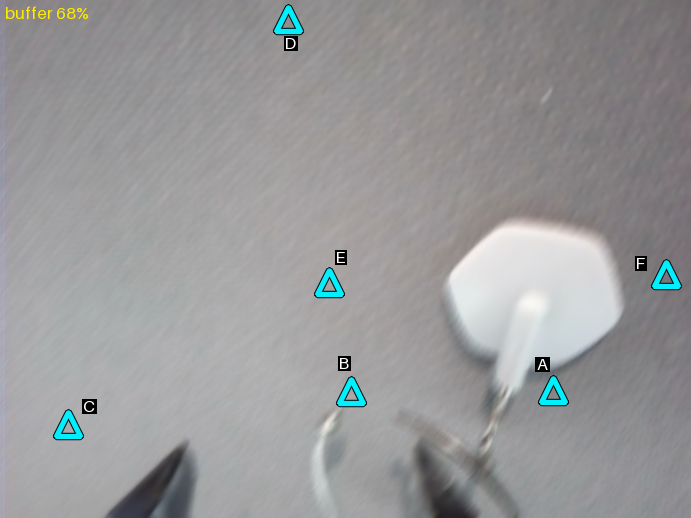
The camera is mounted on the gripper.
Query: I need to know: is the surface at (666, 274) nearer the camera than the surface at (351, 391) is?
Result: Yep
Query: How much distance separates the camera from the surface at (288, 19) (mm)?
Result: It's about 84 mm away.
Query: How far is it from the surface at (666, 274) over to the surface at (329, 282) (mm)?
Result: Close to 63 mm.
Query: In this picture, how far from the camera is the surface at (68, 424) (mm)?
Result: The camera is 149 mm from the surface at (68, 424).
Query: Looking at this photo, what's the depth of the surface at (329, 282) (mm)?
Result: The camera is 105 mm from the surface at (329, 282).
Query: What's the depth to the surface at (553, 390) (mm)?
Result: Roughly 104 mm.
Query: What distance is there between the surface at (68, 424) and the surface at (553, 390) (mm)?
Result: Just about 138 mm.
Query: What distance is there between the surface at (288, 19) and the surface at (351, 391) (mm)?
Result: Around 80 mm.
